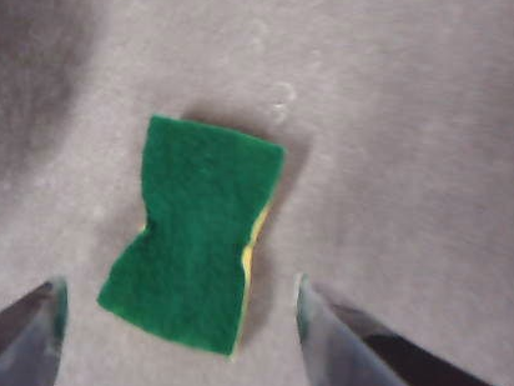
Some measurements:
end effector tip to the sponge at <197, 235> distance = 13.2 centimetres
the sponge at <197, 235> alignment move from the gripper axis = 0.7 centimetres right, then 4.7 centimetres down
